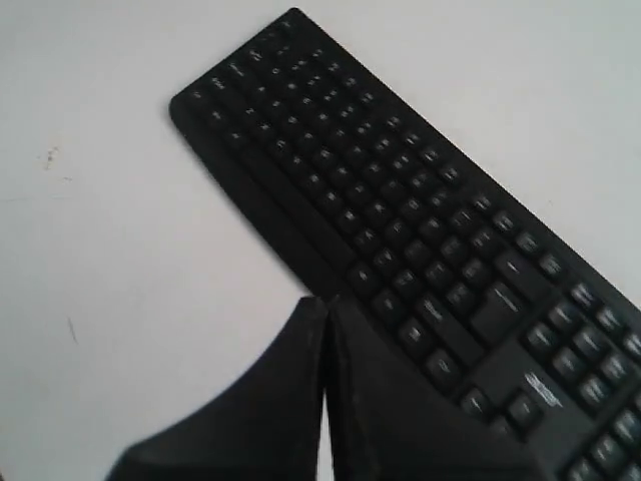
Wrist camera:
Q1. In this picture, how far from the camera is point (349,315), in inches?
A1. 4.1

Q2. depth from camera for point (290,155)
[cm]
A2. 36.0

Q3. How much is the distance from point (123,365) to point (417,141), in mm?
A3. 254

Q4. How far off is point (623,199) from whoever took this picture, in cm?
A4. 35.3

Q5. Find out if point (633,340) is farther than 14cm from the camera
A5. Yes.

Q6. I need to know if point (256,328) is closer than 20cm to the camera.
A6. No.

